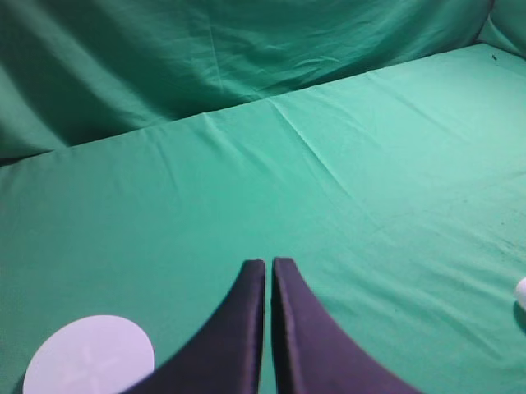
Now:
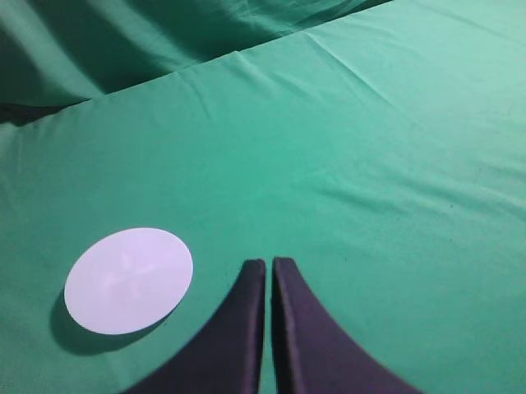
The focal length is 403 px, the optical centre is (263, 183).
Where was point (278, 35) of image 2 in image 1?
[245, 99]
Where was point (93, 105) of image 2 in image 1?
[53, 158]
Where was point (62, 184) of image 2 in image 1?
[18, 253]
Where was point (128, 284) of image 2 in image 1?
[88, 381]
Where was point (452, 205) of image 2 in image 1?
[397, 310]
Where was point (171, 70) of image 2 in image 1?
[138, 126]
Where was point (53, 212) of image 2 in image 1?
[8, 286]
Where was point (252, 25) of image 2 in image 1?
[221, 88]
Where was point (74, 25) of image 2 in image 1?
[41, 79]
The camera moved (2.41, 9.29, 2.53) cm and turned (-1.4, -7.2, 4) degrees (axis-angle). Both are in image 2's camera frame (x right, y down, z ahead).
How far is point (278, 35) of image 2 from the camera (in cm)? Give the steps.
In image 1: (245, 99)
Lens distortion: small
Without the rotation = (245, 99) rotated by (1.4, 7.2, -4) degrees = (290, 88)
Disparity in y = 88 - 35 = 53 px
Pixels from centre = 88 - 183 = -95 px
Depth = (focal length * move down - pixels from centre * move ahead) / disparity = (403 * 9.29 - (-95) * 2.53) / 53 = (3743.87 - (-240.35)) / 53 = 3984.22 / 53 = 75.2 cm
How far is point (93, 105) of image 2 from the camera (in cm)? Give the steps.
In image 1: (53, 158)
Lens distortion: small
Without the rotation = (53, 158) rotated by (1.4, 7.2, -4) degrees = (112, 162)
Disparity in y = 162 - 105 = 57 px
Pixels from centre = 162 - 183 = -21 px
Depth = (focal length * move down - pixels from centre * move ahead) / disparity = (403 * 9.29 - (-21) * 2.53) / 57 = (3743.87 - (-53.13)) / 57 = 3797 / 57 = 66.6 cm
